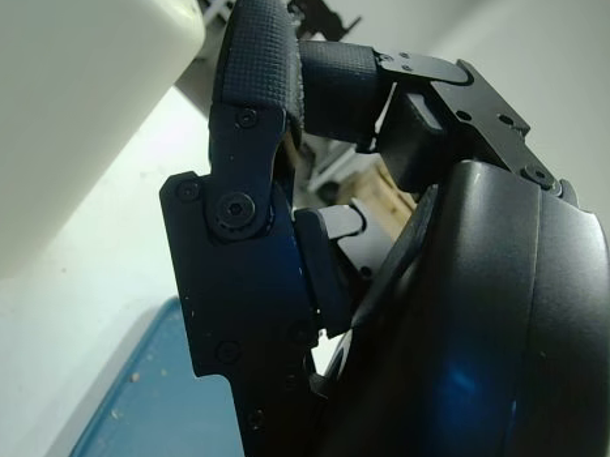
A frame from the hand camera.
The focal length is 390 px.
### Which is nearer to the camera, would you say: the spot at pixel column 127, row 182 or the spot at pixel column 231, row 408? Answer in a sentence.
In this photo, of the spot at pixel column 127, row 182 and the spot at pixel column 231, row 408, the one closer to the camera is the spot at pixel column 231, row 408.

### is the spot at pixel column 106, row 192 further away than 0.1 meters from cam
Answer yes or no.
Yes

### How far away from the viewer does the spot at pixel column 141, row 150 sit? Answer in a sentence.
The camera sees the spot at pixel column 141, row 150 at a depth of 0.34 meters.

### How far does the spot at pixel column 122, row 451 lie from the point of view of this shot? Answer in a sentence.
By my estimate, the spot at pixel column 122, row 451 is 0.17 meters from the camera.

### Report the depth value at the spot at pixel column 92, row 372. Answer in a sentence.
The camera sees the spot at pixel column 92, row 372 at a depth of 0.19 meters.

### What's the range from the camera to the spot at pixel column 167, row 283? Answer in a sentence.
From where the picture was taken, the spot at pixel column 167, row 283 is about 0.26 meters away.

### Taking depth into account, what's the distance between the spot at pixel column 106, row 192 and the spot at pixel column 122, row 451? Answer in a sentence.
The actual distance between the spot at pixel column 106, row 192 and the spot at pixel column 122, row 451 is close to 0.17 meters.

